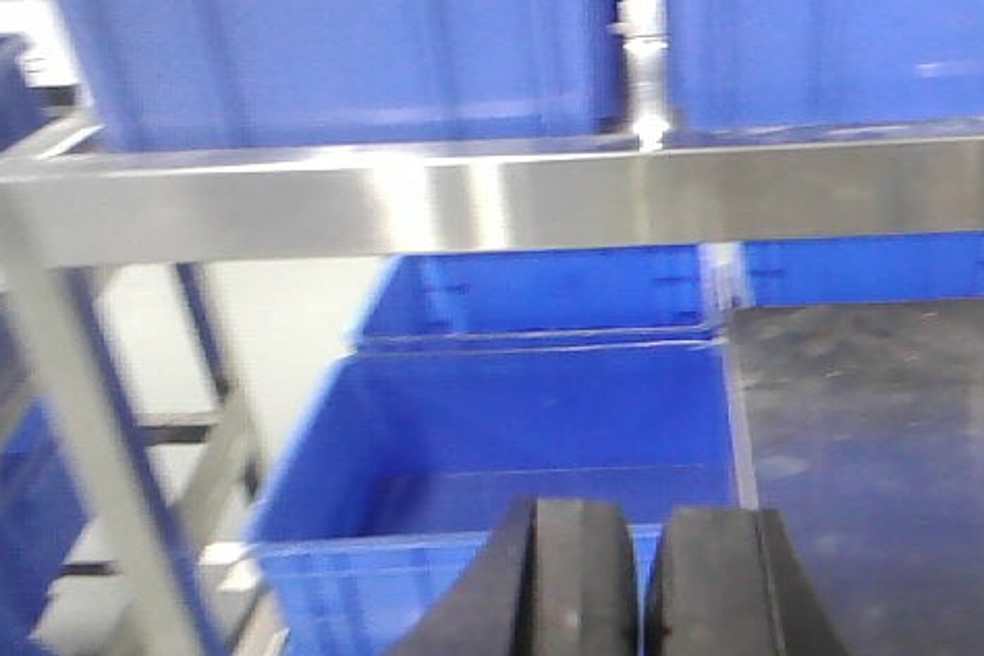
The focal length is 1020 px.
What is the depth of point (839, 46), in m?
0.627
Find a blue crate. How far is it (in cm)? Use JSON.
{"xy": [816, 9], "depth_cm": 61.6}
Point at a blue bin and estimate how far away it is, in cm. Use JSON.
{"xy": [246, 19], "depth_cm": 61.6}
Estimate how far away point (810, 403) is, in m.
0.538
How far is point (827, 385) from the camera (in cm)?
55.5
